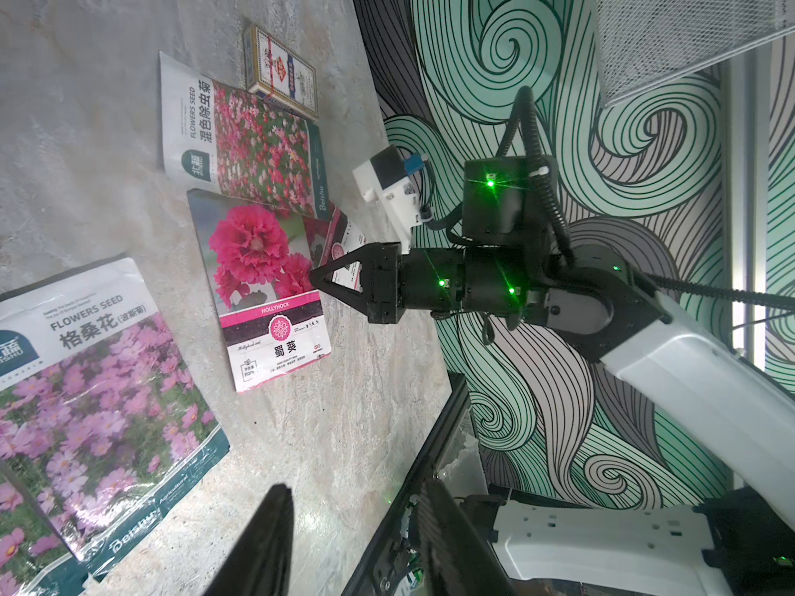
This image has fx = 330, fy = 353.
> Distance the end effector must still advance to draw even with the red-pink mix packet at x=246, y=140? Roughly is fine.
12 in forward.
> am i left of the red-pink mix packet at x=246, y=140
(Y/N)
N
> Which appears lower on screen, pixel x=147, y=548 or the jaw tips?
Pixel x=147, y=548.
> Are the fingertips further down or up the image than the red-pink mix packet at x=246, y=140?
Down.
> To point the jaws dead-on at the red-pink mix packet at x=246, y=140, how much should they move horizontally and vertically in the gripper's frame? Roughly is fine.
4 in left; 3 in up.
